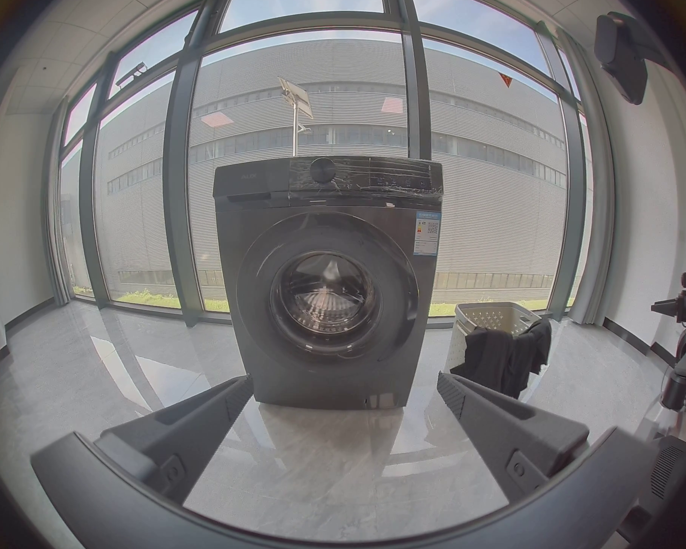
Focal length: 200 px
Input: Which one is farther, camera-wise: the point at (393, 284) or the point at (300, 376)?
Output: point at (300, 376)
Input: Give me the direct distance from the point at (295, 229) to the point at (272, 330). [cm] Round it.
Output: 30
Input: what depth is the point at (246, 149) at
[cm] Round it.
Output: 97
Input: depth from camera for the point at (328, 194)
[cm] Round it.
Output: 43
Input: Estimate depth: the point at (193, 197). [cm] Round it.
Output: 105
